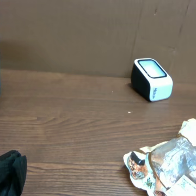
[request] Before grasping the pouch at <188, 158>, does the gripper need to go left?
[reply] no
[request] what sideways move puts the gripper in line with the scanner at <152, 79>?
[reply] From here, 12 cm to the right.
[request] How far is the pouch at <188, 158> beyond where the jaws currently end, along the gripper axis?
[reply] Approximately 14 cm.
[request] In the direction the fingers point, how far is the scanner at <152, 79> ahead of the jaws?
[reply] Approx. 40 cm.
